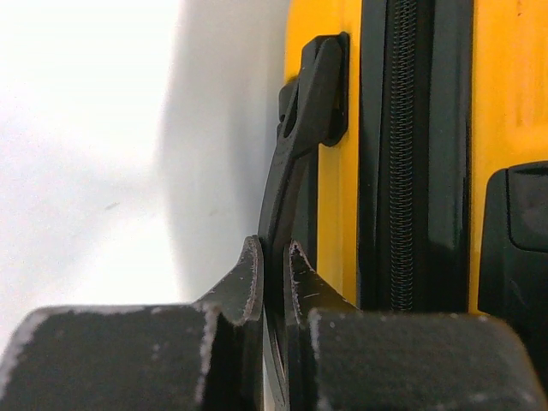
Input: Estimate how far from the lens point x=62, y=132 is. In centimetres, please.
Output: Its depth is about 18.1 centimetres.
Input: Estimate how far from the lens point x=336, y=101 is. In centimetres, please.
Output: Its depth is about 14.3 centimetres.
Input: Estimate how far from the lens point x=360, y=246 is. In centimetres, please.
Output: Its depth is about 13.5 centimetres.
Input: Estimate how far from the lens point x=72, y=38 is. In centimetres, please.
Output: Its depth is about 18.3 centimetres.
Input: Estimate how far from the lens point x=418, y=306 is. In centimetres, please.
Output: Its depth is about 11.9 centimetres.
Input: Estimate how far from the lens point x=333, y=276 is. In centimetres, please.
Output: Its depth is about 14.5 centimetres.
